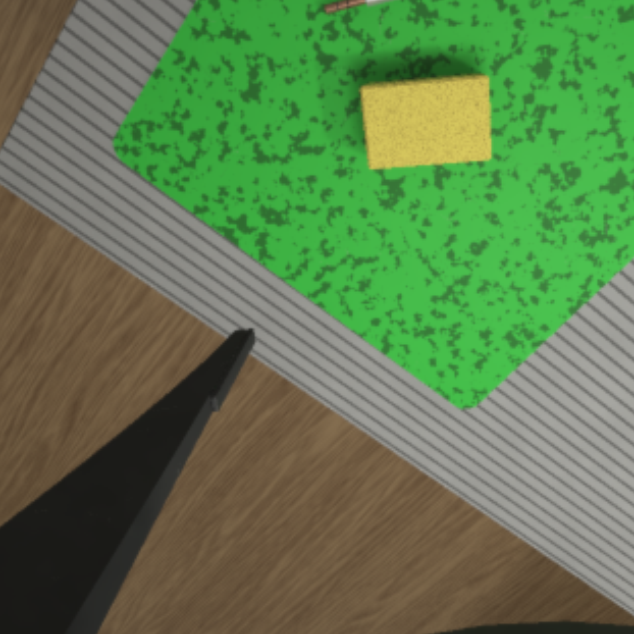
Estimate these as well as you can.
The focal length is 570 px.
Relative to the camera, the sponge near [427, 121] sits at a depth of 0.38 m.
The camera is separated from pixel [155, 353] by 1.56 m.
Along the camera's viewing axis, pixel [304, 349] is 0.53 m out.
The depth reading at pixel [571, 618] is 1.74 m.
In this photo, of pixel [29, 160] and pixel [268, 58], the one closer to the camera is pixel [268, 58].
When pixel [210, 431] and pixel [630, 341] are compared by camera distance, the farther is pixel [210, 431].
